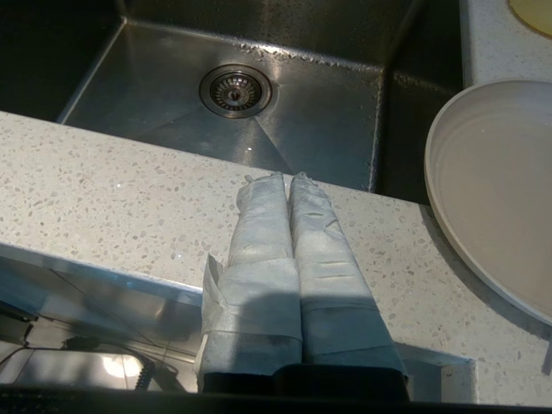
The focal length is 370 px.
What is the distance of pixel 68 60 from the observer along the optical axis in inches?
21.38

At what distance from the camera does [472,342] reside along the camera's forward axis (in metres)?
0.230

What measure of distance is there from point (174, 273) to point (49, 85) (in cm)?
44.6

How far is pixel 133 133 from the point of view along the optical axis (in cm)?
55.4

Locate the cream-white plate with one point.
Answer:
[500, 196]

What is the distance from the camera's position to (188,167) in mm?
259

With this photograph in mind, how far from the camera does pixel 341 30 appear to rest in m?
0.603

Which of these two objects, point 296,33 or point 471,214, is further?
point 296,33

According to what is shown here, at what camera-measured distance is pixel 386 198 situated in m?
0.273

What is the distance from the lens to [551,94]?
302mm

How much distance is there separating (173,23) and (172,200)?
20.87 inches

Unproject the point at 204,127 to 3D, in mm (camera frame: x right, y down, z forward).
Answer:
(-112, -124, 572)

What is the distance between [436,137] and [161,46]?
538 mm

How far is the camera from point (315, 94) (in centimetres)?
61.5

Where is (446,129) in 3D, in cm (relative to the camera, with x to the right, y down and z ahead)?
(12.6, -5.8, 28.4)

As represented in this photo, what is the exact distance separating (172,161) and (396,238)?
0.165 m

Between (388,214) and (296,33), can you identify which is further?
(296,33)
